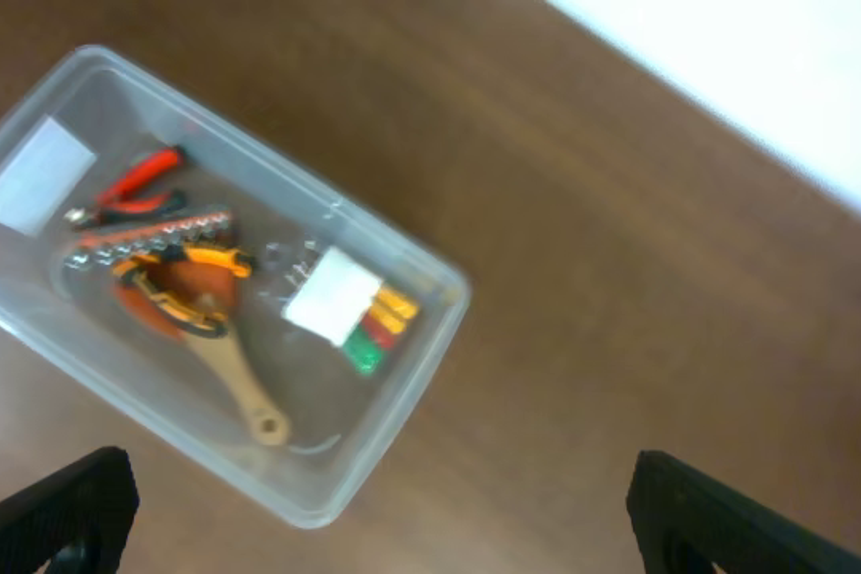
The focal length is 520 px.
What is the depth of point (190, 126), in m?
0.370
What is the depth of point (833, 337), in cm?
44.9
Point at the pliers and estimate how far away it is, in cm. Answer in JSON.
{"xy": [117, 208], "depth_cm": 41.1}
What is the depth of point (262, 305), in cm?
42.4
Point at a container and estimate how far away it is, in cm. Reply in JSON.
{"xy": [99, 114], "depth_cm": 39.3}
